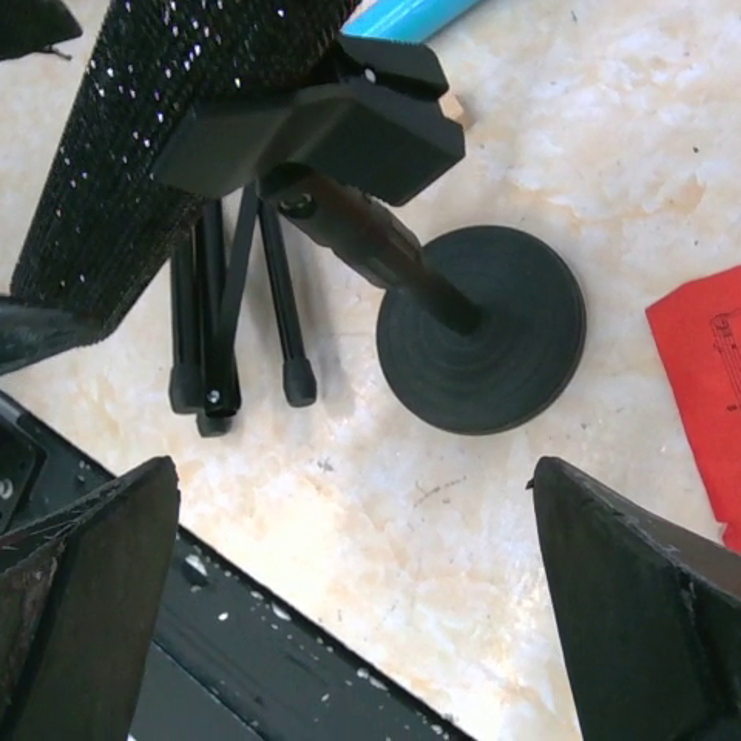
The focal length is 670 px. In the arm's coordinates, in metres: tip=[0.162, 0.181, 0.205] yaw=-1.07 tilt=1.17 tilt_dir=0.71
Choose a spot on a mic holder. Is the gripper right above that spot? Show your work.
Mic holder: pixel (343, 142)
Spot straight below the gripper: (544, 511)
Error right in the picture: about 0.001 m
Error up in the picture: about 0.077 m
Picture right, in the arm's axes = (cos(yaw), sin(yaw)) = (cos(-1.07), sin(-1.07)) = (0.480, -0.877)
Picture up, in the arm's axes = (-sin(yaw), cos(yaw)) = (0.877, 0.480)
Move = error right * picture right + error up * picture up = 0.001 * (0.480, -0.877) + 0.077 * (0.877, 0.480) = (0.068, 0.036) m
Goal = tip + move = (0.162, 0.181) + (0.068, 0.036) = (0.230, 0.217) m
Length of the move = sqrt(0.068^2 + 0.036^2) = 0.077 m
Lined up (within 0.02 m)? 0.077 >= 0.02, so no
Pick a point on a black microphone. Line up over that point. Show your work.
Black microphone: pixel (189, 53)
Spot straight below the gripper: (544, 511)
Error right in the picture: about -0.006 m
Error up in the picture: about 0.070 m
Picture right, in the arm's axes = (cos(yaw), sin(yaw)) = (cos(-1.07), sin(-1.07)) = (0.480, -0.877)
Picture up, in the arm's axes = (-sin(yaw), cos(yaw)) = (0.877, 0.480)
Move = error right * picture right + error up * picture up = -0.006 * (0.480, -0.877) + 0.070 * (0.877, 0.480) = (0.059, 0.039) m
Goal = tip + move = (0.162, 0.181) + (0.059, 0.039) = (0.221, 0.220) m
Length of the move = sqrt(0.059^2 + 0.039^2) = 0.071 m
Already lined up (within 0.02 m)? 0.071 >= 0.02, so no
